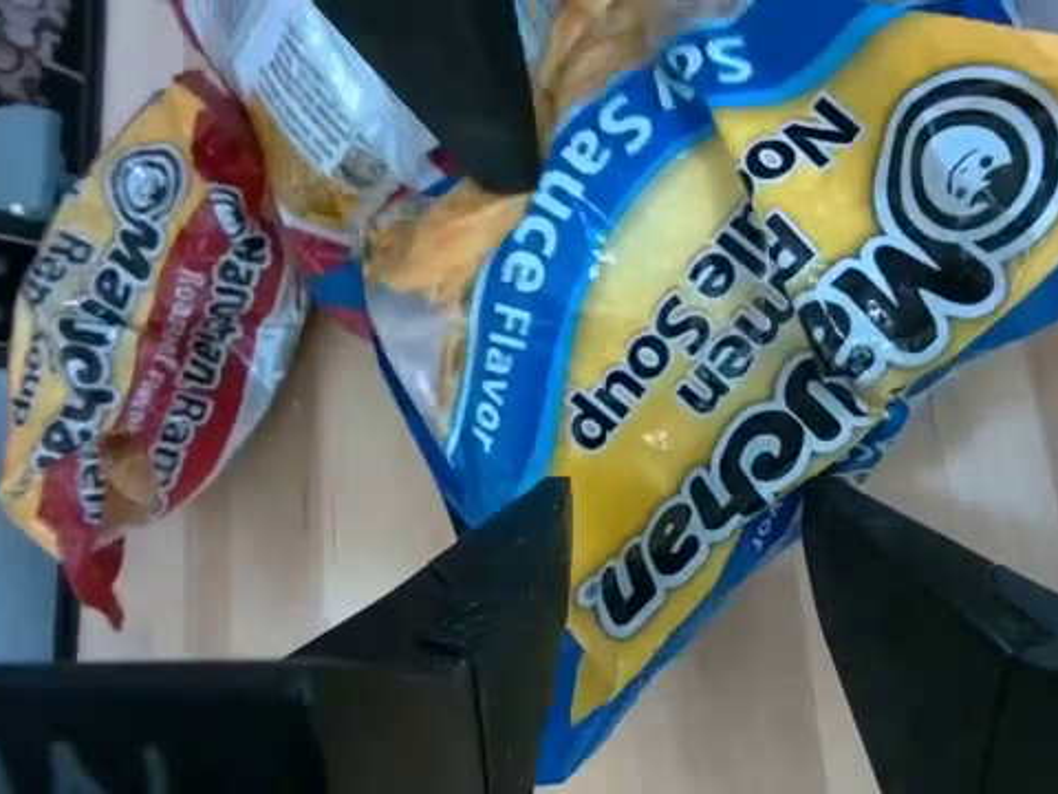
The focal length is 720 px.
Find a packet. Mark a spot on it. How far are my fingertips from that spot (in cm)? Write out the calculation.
Where the fingertips would meet: at (708, 520), depth ≈ 10.9 cm
Packet: at (159, 305), depth ≈ 16.9 cm
Forward = object depth - fingertip depth = 16.9 - 10.9 = 6.0 cm
Right of the fingertips ≈ -12.4 cm
Down from the fingertips ≈ -4.0 cm
Total distance = √(forward² + right² + down²) = √(6.0² + (-12.4)² + (-4.0)²) = 14.3 cm
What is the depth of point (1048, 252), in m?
0.08
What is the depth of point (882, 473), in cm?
12.2
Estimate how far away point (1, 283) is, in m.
0.26
